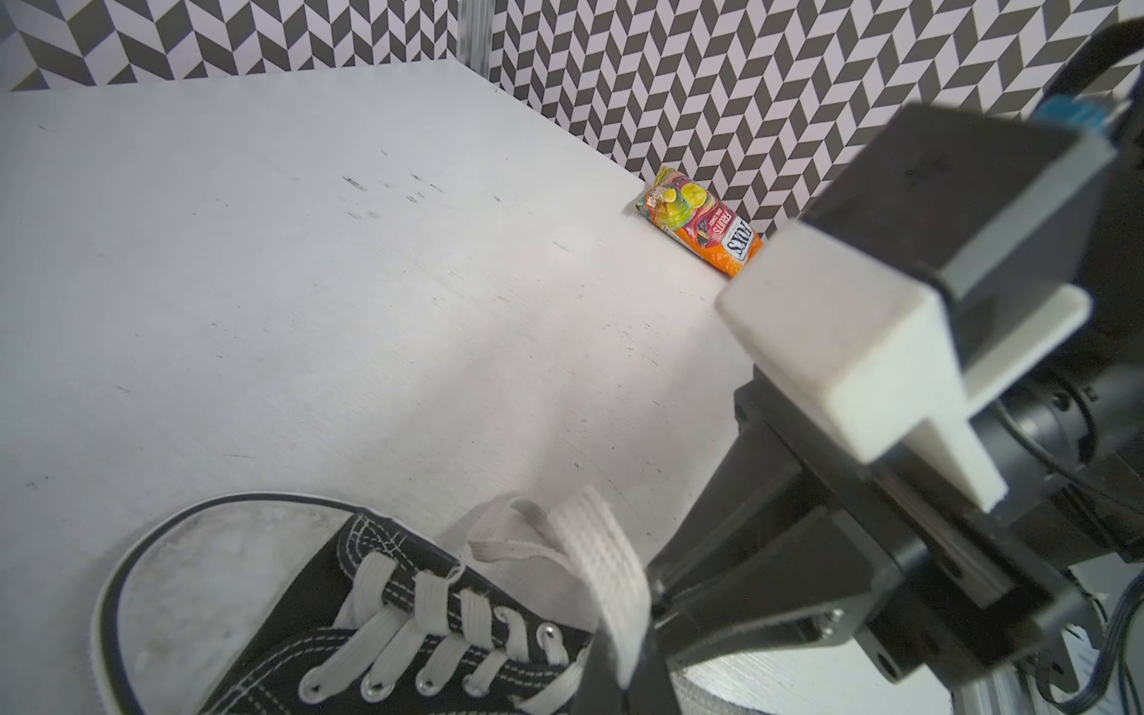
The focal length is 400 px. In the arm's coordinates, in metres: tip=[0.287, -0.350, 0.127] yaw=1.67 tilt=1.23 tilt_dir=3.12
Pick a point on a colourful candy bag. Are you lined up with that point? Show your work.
Colourful candy bag: pixel (681, 207)
Spot straight below the gripper: (533, 664)
Error right in the image ≈ 0.119 m
Error up in the image ≈ 0.396 m
Image right, in the arm's axes = (cos(yaw), sin(yaw)) = (cos(1.67), sin(1.67)) = (-0.099, 0.995)
Image up, in the arm's axes = (-sin(yaw), cos(yaw)) = (-0.995, -0.099)
Move = error right * image right + error up * image up = 0.119 * (-0.099, 0.995) + 0.396 * (-0.995, -0.099) = (-0.406, 0.079) m
Target = tip + move = (0.287, -0.350) + (-0.406, 0.079) = (-0.119, -0.271) m
Distance to move = sqrt((-0.406)^2 + 0.079^2) = 0.414 m
Lined up (within 0.02 m)? 0.414 >= 0.02, so no
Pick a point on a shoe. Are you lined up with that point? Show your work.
Shoe: pixel (280, 604)
Spot straight below the gripper: (533, 664)
Error right in the image ≈ -0.093 m
Error up in the image ≈ 0.014 m
Image right, in the arm's axes = (cos(yaw), sin(yaw)) = (cos(1.67), sin(1.67)) = (-0.099, 0.995)
Image up, in the arm's axes = (-sin(yaw), cos(yaw)) = (-0.995, -0.099)
Move = error right * image right + error up * image up = -0.093 * (-0.099, 0.995) + 0.014 * (-0.995, -0.099) = (-0.005, -0.094) m
Target = tip + move = (0.287, -0.350) + (-0.005, -0.094) = (0.282, -0.444) m
Distance to move = sqrt((-0.005)^2 + (-0.094)^2) = 0.094 m
Lined up (within 0.02 m)? 0.094 >= 0.02, so no
